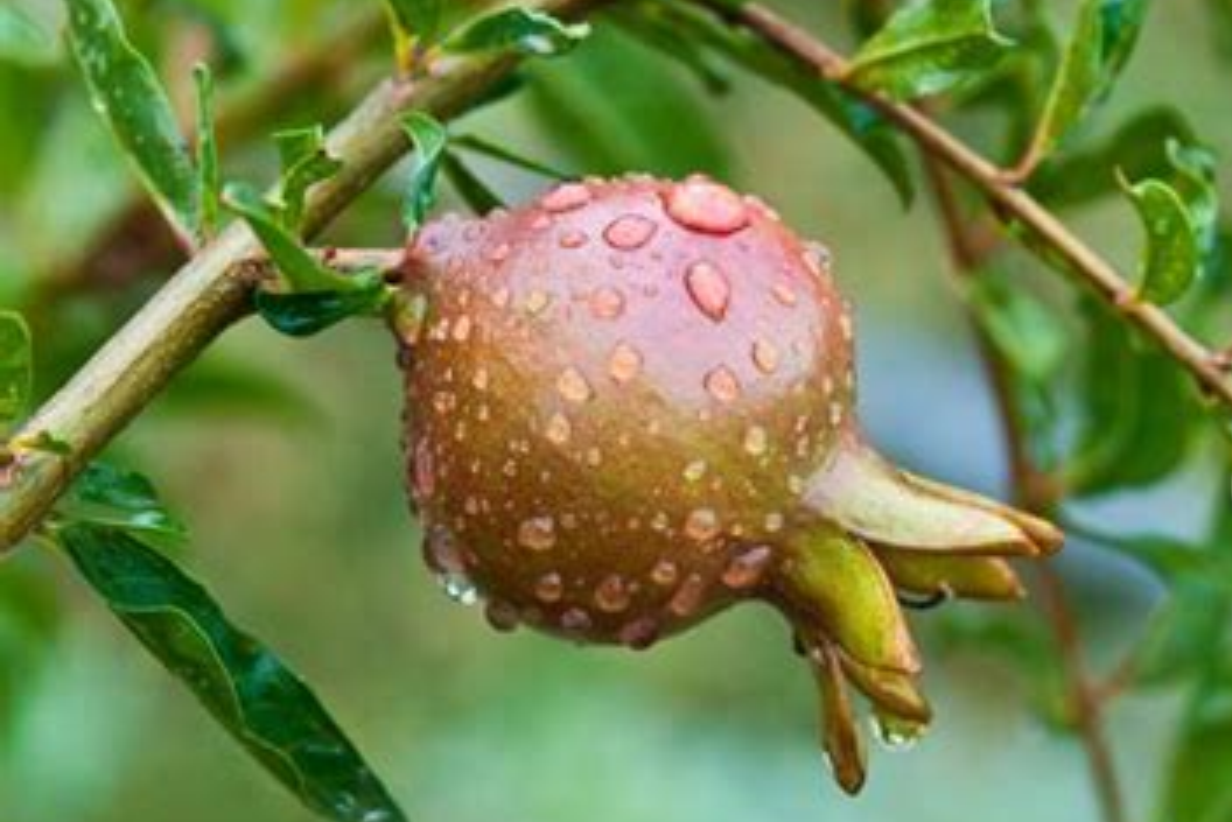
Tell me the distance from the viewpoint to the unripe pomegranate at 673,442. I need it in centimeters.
41.2 cm

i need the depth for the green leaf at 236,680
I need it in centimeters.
42.6 cm

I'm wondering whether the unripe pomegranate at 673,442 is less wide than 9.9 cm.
yes

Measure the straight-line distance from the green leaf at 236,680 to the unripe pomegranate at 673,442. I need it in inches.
1.9 in

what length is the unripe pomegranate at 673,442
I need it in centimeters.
6.2 cm

